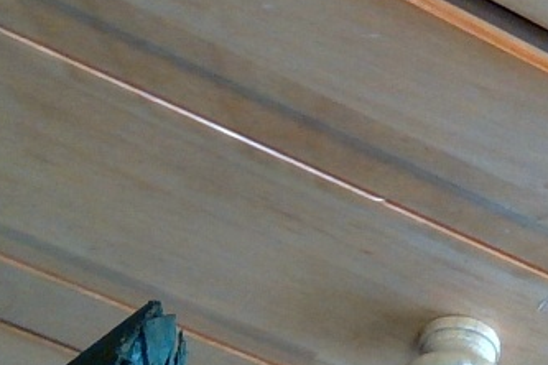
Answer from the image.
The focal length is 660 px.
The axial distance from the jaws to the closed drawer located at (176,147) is 41 millimetres.
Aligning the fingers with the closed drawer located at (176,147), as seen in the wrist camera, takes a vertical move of 8 millimetres up.
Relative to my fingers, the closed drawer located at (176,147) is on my left.
